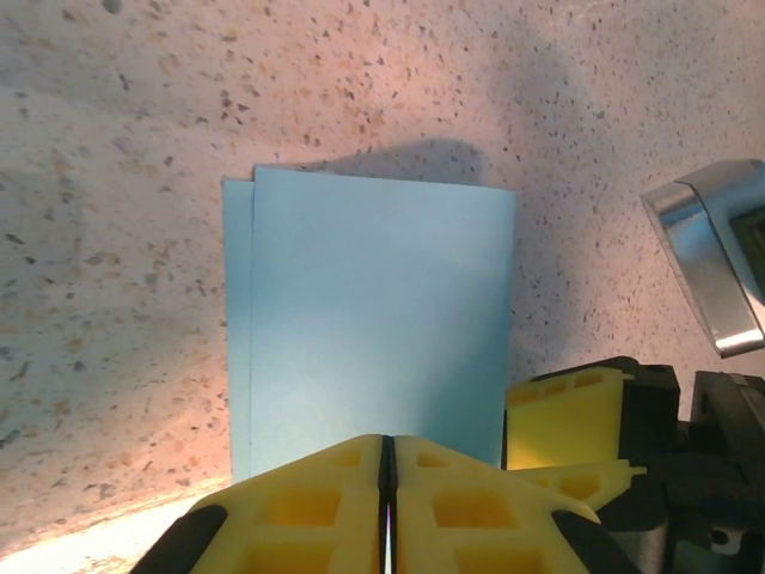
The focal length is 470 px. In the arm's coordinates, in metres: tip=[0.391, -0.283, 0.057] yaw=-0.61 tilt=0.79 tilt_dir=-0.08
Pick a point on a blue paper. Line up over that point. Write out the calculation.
Blue paper: pixel (332, 370)
Where the gripper would land: (287, 402)
Gap right in the picture ≈ 0.011 m
Gap up in the picture ≈ 0.008 m
Picture right, in the arm's axes = (cos(yaw), sin(yaw)) = (cos(-0.61), sin(-0.61)) = (0.820, -0.573)
Picture up, in the arm's axes = (-sin(yaw), cos(yaw)) = (0.573, 0.820)
Move = gap right × picture right + gap up × picture up = 0.011 × (0.820, -0.573) + 0.008 × (0.573, 0.820) = (0.014, 0.000) m
Target = tip + move = (0.391, -0.283) + (0.014, 0.000) = (0.405, -0.283) m
Distance to move = √(0.014² + 0.000²) = 0.014 m
Lined up already (within 0.02 m)? 0.014 < 0.02, so yes
